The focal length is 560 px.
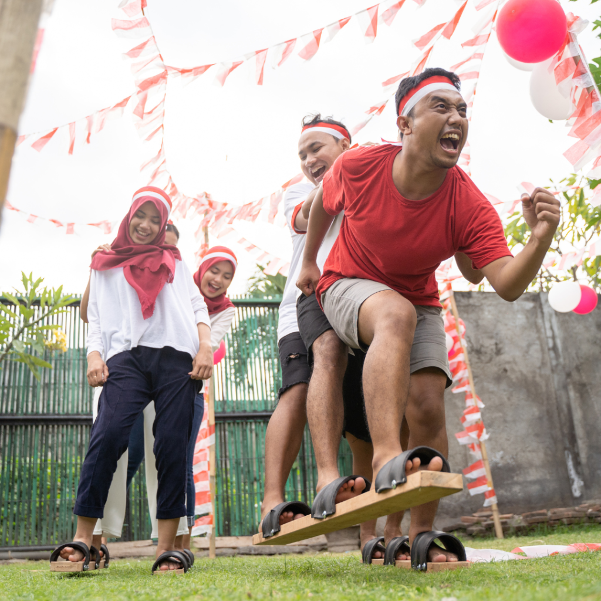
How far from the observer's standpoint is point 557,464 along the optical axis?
5.88 m

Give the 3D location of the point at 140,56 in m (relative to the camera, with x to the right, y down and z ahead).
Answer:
(-1.18, -1.80, 4.13)

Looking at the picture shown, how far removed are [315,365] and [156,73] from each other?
3207 mm

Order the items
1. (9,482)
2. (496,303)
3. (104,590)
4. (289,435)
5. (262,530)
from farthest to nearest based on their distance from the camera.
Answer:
(496,303) > (9,482) > (289,435) > (262,530) > (104,590)

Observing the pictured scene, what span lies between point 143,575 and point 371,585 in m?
1.14

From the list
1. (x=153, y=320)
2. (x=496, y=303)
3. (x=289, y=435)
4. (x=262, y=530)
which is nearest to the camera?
(x=262, y=530)

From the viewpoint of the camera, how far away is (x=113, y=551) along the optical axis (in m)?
4.70

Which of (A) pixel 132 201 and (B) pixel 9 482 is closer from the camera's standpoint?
(A) pixel 132 201

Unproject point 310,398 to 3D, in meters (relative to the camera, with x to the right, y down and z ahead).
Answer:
(0.04, 0.34, 1.93)

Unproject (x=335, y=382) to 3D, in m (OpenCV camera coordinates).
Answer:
(0.12, 0.28, 1.92)

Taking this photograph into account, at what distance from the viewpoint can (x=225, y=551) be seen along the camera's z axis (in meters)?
4.90

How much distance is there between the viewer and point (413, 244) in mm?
1898

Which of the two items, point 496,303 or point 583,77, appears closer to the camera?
point 583,77

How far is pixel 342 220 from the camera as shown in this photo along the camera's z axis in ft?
7.29

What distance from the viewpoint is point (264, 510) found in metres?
2.06

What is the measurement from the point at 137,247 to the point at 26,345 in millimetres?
2680

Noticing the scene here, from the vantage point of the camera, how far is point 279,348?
262 centimetres

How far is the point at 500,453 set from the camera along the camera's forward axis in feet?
19.0

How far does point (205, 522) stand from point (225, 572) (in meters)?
2.85

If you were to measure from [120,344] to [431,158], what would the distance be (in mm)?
1623

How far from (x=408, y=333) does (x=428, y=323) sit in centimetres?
48

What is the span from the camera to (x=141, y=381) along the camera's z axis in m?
2.53

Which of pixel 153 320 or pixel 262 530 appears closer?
pixel 262 530
